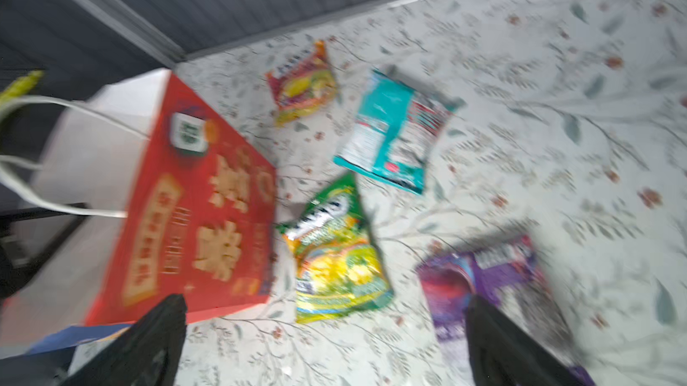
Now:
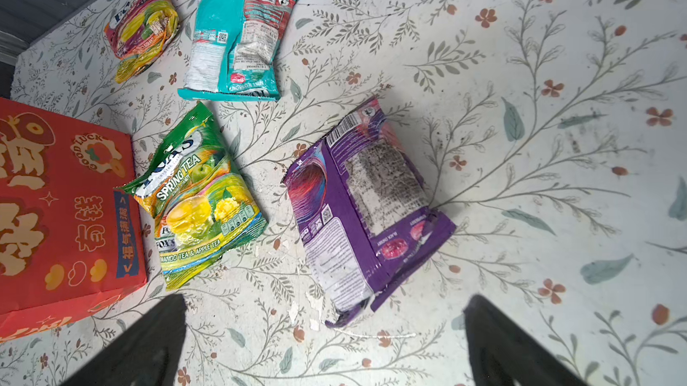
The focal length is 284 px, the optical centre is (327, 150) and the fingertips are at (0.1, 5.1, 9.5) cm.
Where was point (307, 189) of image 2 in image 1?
[450, 293]
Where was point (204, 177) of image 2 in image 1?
[346, 240]
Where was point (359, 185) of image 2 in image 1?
[511, 316]
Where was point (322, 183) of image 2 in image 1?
[467, 295]
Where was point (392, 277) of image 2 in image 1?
out of view
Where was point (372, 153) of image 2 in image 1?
[528, 294]
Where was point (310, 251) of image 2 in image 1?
[447, 351]
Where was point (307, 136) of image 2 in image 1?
[443, 236]
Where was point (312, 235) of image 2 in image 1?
[450, 337]
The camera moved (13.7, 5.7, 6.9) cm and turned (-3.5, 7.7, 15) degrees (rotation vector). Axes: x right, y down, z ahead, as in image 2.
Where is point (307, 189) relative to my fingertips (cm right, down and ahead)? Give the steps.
Same point in image 1: (450, 293)
Lens distortion: small
Without the rotation = (450, 293) rotated by (3.5, -7.7, -15) degrees = (432, 236)
Parallax in x = 432 − 307 = 125 px
Pixels from centre = 432 − 327 = 105 px
Depth = (focal length × move right − pixels from centre × move ahead) ÷ parallax = (284 × 13.7 − 105 × 6.9) ÷ 125 = (3890.8 − 724.5) ÷ 125 = 3166.3 ÷ 125 = 25.3 cm
Right of the camera ≈ -1.8 cm
Down from the camera ≈ 3.3 cm
From the fingertips = (right, down, depth) − fingertips = (-1.8, 3.3, 25.3) − (0.1, 5.1, 9.5) = (-1.9, -1.8, 15.8) cm
Between the fingers? no
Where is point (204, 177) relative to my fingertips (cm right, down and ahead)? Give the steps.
Same point in image 1: (346, 240)
Lens distortion: small
Without the rotation = (346, 240) rotated by (3.5, -7.7, -15) degrees = (328, 218)
Parallax in x = 328 − 204 = 124 px
Pixels from centre = 328 − 327 = 1 px
Depth = (focal length × move right − pixels from centre × move ahead) ÷ parallax = (284 × 13.7 − 1 × 6.9) ÷ 124 = (3890.8 − 6.9) ÷ 124 = 3883.9 ÷ 124 = 31.3 cm
Right of the camera ≈ -13.5 cm
Down from the camera ≈ 2.7 cm
From the fingertips = (right, down, depth) − fingertips = (-13.5, 2.7, 31.3) − (0.1, 5.1, 9.5) = (-13.6, -2.4, 21.8) cm
Between the fingers? no
